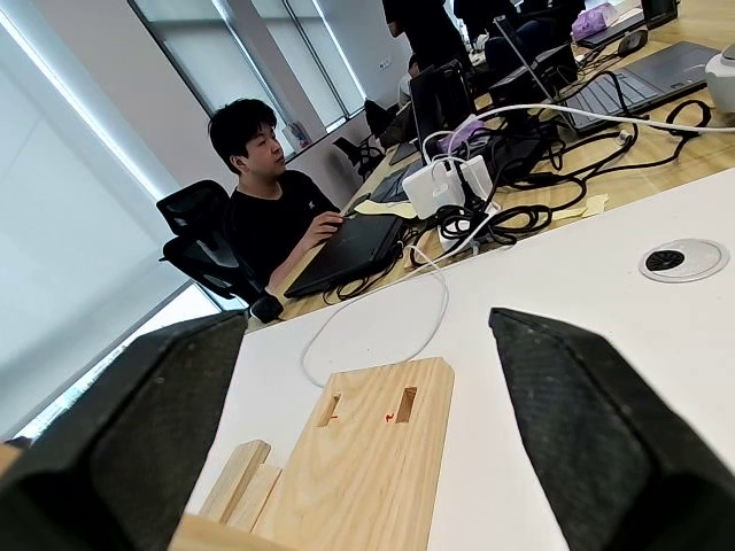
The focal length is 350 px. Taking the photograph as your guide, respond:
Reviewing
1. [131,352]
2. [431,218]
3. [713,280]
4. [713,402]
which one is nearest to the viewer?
[131,352]

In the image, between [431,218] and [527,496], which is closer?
[527,496]

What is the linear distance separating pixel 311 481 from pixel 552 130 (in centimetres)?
72.9

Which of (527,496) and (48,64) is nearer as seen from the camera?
(527,496)

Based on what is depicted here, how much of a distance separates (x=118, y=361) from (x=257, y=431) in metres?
0.39

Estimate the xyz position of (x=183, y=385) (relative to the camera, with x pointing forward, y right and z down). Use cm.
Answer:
(7.0, -3.7, 1.8)

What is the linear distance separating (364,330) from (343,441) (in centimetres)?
19.3

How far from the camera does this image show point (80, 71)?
1.31 meters

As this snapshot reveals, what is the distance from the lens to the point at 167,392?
0.215 ft

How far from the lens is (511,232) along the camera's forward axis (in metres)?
0.45

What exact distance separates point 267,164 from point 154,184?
2.556ft

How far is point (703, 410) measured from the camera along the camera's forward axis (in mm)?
196

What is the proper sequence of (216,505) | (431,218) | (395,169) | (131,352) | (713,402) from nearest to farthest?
(131,352), (713,402), (216,505), (431,218), (395,169)

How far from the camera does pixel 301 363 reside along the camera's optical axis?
0.49 metres

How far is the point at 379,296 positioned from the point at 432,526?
1.084ft

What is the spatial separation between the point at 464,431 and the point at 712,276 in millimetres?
218

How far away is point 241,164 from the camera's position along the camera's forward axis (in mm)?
1121

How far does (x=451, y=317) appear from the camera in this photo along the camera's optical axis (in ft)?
1.28

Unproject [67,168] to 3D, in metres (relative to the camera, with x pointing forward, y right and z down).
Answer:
(1.414, -1.219, -0.522)

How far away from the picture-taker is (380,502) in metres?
0.23

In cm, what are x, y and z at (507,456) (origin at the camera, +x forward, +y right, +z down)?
(23.7, 9.5, 10.8)

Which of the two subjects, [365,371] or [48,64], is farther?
[48,64]

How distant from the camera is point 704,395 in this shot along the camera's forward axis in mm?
202
